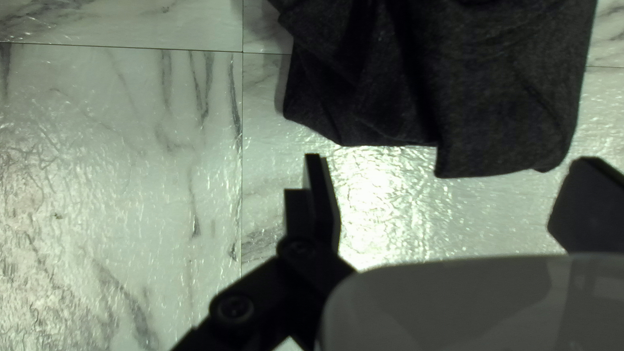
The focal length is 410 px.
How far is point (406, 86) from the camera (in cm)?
19.5
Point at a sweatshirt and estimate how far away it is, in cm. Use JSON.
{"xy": [426, 59], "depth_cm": 18.4}
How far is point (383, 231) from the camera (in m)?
0.29
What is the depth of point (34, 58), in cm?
22.3
